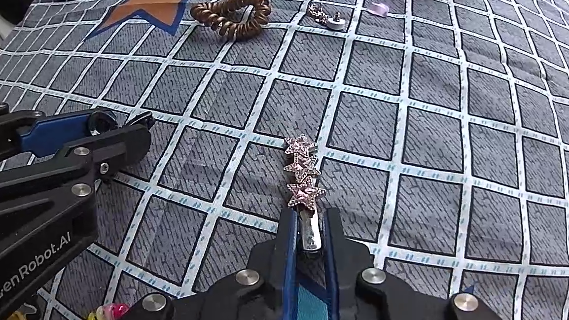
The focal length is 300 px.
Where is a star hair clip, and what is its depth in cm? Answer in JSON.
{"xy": [305, 192], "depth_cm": 13.9}
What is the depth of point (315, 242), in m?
0.125
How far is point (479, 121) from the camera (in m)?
0.162
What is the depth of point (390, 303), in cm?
6.3
